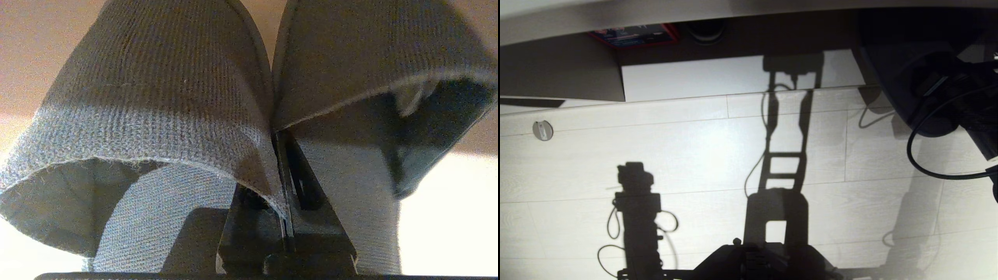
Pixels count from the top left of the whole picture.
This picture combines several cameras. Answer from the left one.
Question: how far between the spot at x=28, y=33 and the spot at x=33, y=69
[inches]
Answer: 1.2 in

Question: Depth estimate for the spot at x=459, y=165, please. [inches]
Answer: 6.6 in

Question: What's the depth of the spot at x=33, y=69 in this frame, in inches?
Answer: 7.6 in

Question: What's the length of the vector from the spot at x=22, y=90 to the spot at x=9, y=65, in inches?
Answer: 1.0 in

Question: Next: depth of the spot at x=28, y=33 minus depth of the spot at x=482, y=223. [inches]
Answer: 1.4 in

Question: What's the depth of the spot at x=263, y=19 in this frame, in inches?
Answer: 7.6 in

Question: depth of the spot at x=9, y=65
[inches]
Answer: 7.6 in

